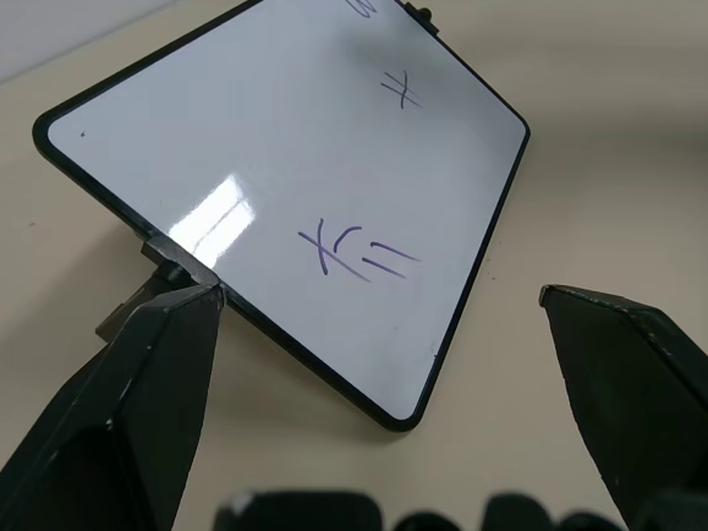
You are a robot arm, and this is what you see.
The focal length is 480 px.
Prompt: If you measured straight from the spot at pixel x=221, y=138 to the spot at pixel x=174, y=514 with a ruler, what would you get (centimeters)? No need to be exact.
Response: 17 centimeters

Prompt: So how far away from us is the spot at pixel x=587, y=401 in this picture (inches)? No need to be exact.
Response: 3 inches

